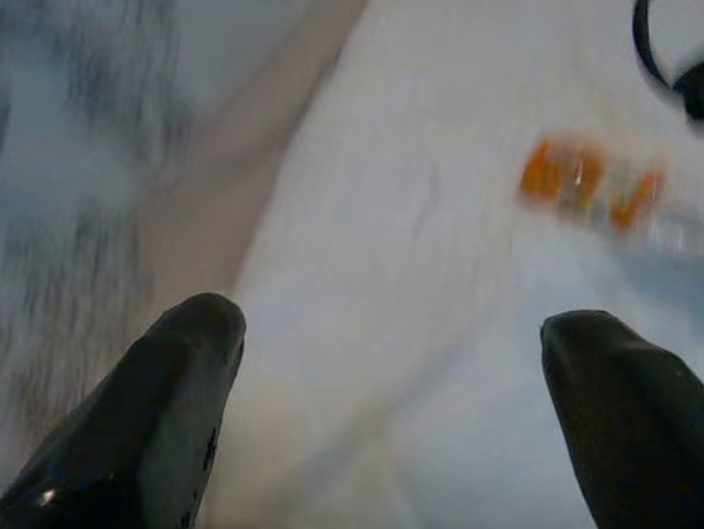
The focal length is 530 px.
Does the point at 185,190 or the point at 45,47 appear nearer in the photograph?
the point at 45,47

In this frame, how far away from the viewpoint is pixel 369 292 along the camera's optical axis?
34.6cm

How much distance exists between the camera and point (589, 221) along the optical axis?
373mm

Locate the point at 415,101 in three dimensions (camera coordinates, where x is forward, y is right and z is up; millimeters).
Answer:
(504, 61, 155)

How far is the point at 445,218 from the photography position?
38.6cm

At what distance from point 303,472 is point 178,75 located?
0.307 m

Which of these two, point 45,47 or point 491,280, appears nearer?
point 45,47

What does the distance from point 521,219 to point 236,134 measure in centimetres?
25.3

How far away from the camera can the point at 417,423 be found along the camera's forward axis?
0.314 m

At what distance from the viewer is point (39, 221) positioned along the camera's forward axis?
273 millimetres

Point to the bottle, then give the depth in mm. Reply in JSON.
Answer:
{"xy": [592, 178], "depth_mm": 396}

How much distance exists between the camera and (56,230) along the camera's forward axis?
0.925 feet

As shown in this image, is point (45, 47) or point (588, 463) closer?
point (588, 463)

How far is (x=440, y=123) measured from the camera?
18.60 inches

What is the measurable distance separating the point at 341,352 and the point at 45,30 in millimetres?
249

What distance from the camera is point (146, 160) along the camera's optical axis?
0.364m

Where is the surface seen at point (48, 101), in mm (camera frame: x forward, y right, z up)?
(290, -167, 90)

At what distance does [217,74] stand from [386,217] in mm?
207
